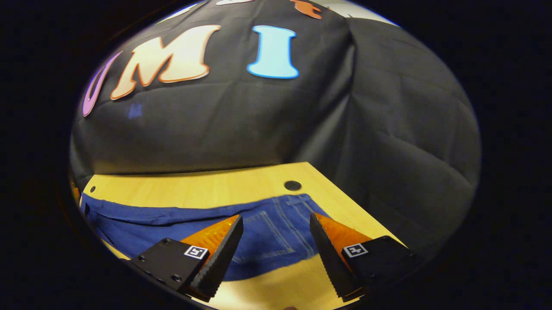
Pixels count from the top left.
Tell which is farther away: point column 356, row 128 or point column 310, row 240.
point column 356, row 128

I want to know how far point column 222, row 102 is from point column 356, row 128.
approx. 566 mm

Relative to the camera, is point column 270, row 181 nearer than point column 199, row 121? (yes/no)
no

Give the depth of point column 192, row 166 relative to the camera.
approx. 365 mm

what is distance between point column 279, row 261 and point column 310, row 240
approx. 73 mm

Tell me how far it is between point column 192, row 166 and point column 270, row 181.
approx. 249 mm

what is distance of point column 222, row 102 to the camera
approx. 294 mm

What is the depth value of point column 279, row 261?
approx. 159 mm

